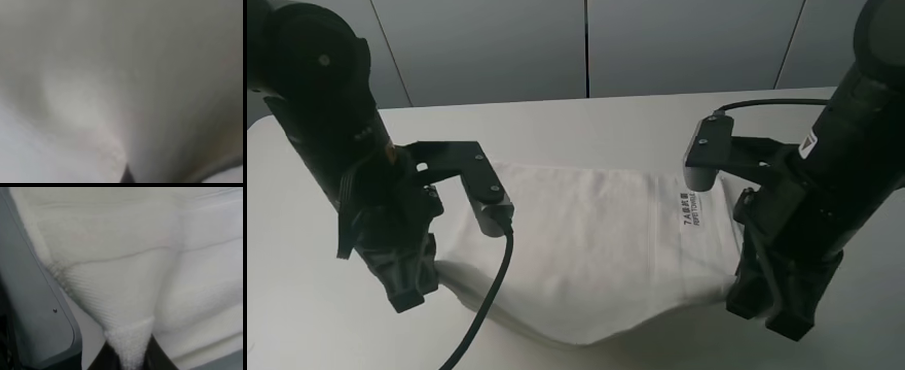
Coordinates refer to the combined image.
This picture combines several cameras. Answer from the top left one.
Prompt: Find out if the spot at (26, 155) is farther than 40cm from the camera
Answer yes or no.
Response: No.

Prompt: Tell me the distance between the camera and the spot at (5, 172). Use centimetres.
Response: 22.9cm.

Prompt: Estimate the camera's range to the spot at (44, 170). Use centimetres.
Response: 22.8cm.

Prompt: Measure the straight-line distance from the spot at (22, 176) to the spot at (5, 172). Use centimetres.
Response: 0.9cm.

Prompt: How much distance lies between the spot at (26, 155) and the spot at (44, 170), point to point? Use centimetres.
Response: 1.4cm.

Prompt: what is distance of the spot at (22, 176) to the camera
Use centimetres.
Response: 23.0cm.

